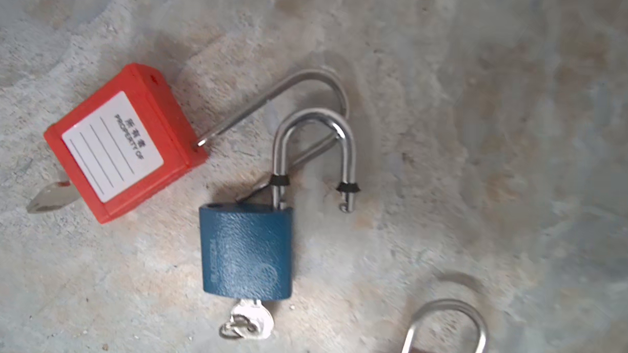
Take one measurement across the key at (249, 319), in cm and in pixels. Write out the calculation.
Actual span ≈ 2.0 cm
Edge pixels: (227, 319), (272, 319)
Apparent span = 272 − 227 = 45 px
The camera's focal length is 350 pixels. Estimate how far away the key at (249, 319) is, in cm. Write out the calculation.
Depth = focal length × actual span / apparent span = 350 × 2.0 / 45 = 15.6 cm
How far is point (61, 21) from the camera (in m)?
0.138
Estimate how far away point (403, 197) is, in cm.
13.6
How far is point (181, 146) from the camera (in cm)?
12.4
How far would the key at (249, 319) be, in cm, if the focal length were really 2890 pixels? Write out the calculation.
Depth = focal length × actual span / apparent span = 2890 × 2.0 / 45 = 128.4 cm
